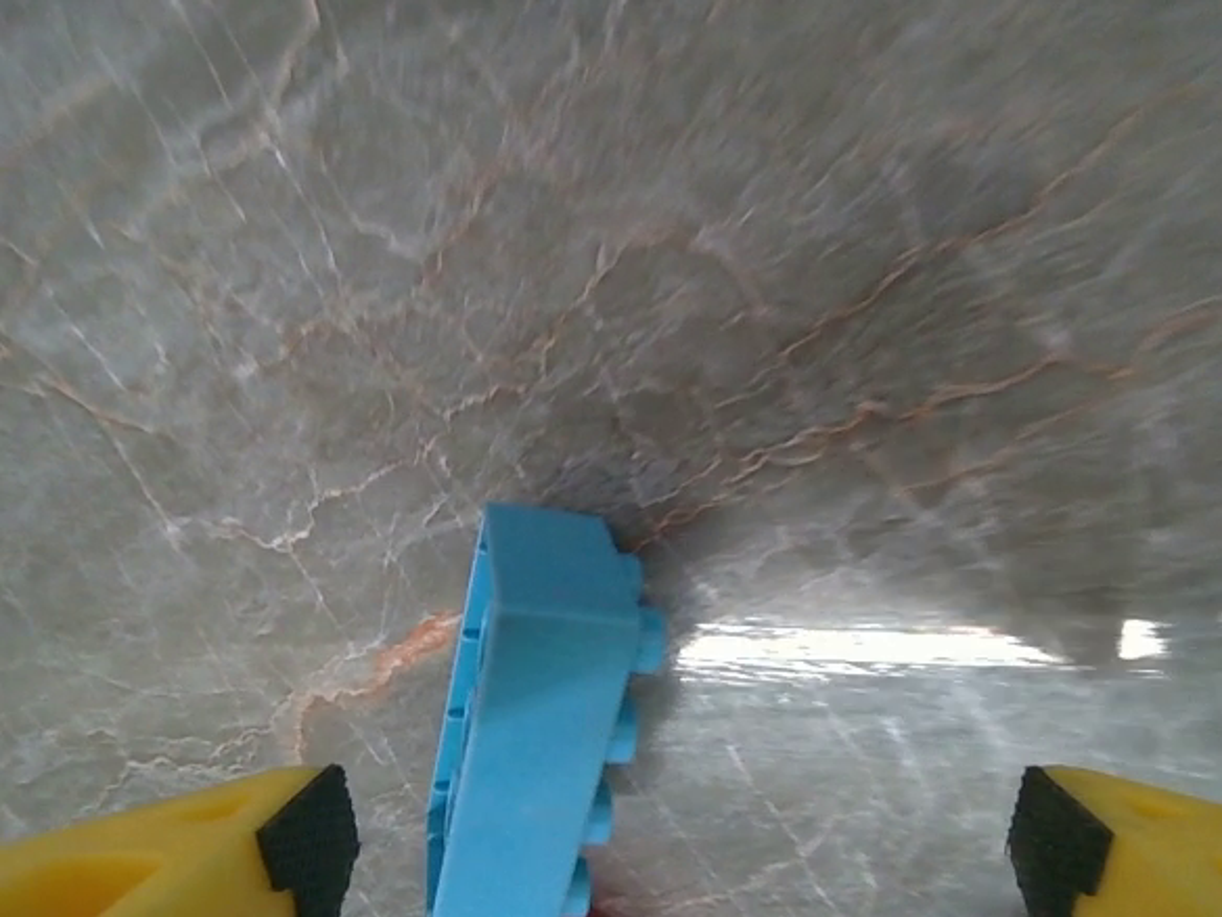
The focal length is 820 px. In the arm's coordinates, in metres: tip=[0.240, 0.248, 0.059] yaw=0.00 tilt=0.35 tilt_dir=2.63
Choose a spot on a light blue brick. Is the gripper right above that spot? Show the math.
Light blue brick: pixel (534, 756)
Where the gripper would land: (759, 644)
Error right in the image ~ -0.024 m
Error up in the image ~ -0.005 m
Image right, in the arm's axes = (cos(yaw), sin(yaw)) = (cos(0.00), sin(0.00)) = (1.000, 0.000)
Image up, in the arm's axes = (-sin(yaw), cos(yaw)) = (0.000, 1.000)
Move = error right * image right + error up * image up = -0.024 * (1.000, 0.000) + (-0.005) * (0.000, 1.000) = (-0.024, -0.005) m
Target = tip + move = (0.240, 0.248) + (-0.024, -0.005) = (0.216, 0.243) m
Length of the move = sqrt((-0.024)**2 + (-0.005)**2) = 0.025 m
Lined up (within 0.02 m)? 0.025 >= 0.02, so no
